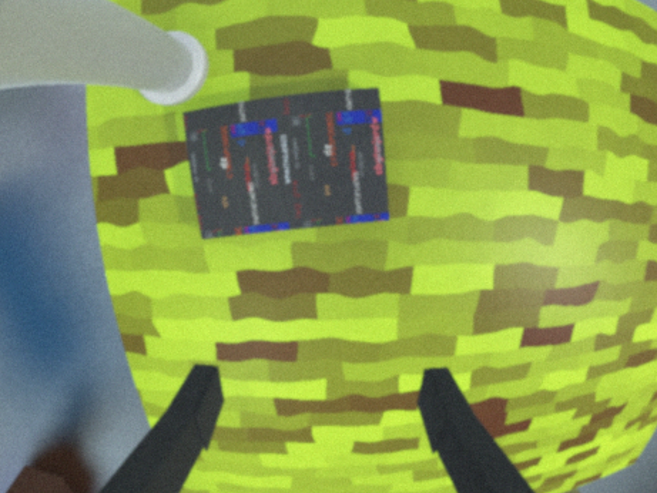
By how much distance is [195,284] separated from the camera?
1.457ft

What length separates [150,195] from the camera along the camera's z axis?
409 millimetres

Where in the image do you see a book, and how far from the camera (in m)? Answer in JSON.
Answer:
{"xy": [288, 163], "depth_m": 0.372}

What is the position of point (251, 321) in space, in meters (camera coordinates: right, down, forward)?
(-0.102, 0.099, 0.461)

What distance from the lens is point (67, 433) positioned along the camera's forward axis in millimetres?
1525

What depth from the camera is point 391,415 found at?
1.695 ft

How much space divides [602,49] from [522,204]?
280 millimetres

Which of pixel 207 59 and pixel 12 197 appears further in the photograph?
pixel 12 197

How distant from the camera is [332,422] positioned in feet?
1.696

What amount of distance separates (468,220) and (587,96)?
0.864 ft

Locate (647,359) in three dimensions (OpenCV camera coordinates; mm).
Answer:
(683, 235, 525)

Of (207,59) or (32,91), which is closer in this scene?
(207,59)

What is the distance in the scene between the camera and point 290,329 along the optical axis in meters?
0.466

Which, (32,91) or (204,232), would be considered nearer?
(204,232)

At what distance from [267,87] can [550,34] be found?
1.252 ft

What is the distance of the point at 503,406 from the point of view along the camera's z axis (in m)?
0.525

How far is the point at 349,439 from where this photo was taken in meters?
0.530

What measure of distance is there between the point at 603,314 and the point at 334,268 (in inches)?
18.65
